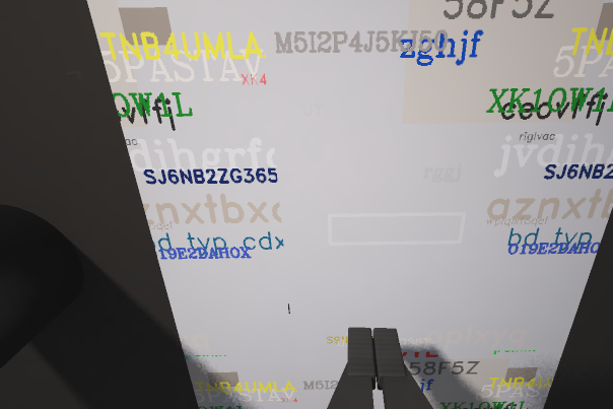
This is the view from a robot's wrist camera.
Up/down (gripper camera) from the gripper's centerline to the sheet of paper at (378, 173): Up
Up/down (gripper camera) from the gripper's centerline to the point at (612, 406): Down
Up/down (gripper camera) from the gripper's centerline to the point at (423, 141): Up
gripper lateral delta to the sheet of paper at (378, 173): 0.1 inches right
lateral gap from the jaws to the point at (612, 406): 6.0 inches right
